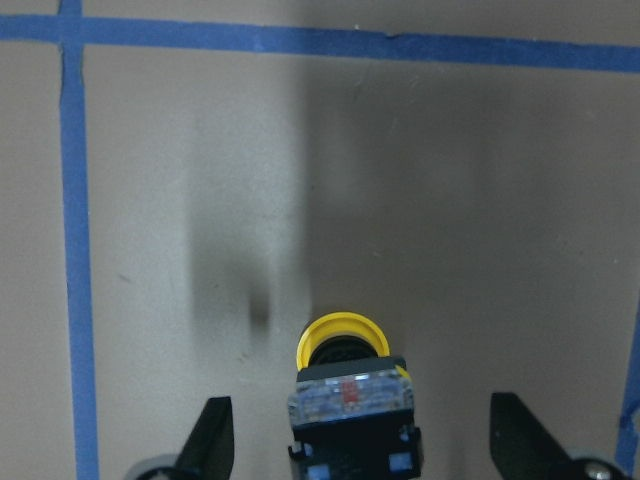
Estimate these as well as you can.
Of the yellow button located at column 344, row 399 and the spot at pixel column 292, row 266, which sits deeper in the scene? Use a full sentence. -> Between the yellow button located at column 344, row 399 and the spot at pixel column 292, row 266, the object deeper in the scene is the spot at pixel column 292, row 266.
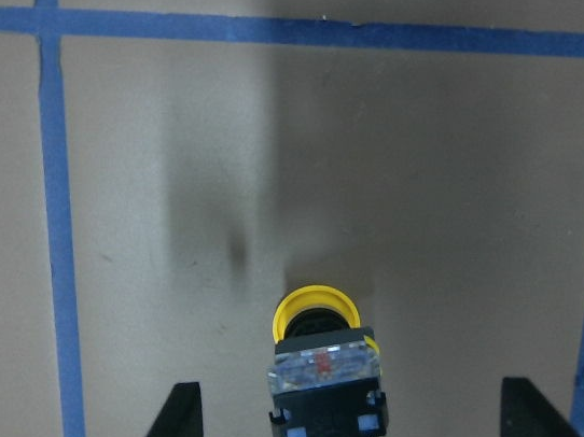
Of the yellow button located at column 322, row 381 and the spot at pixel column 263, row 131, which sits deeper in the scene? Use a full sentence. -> Between the yellow button located at column 322, row 381 and the spot at pixel column 263, row 131, the object deeper in the scene is the spot at pixel column 263, row 131.
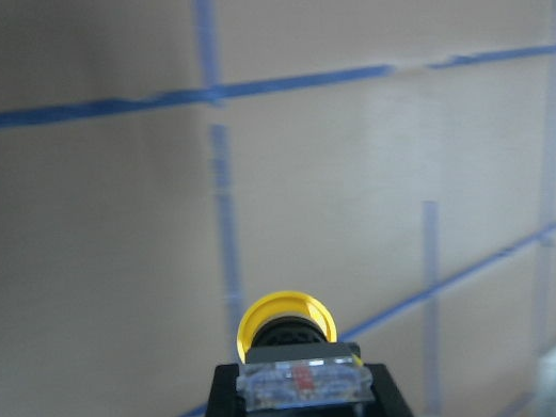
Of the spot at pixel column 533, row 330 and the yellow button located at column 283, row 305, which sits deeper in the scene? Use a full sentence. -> Between the spot at pixel column 533, row 330 and the yellow button located at column 283, row 305, the object deeper in the scene is the spot at pixel column 533, row 330.
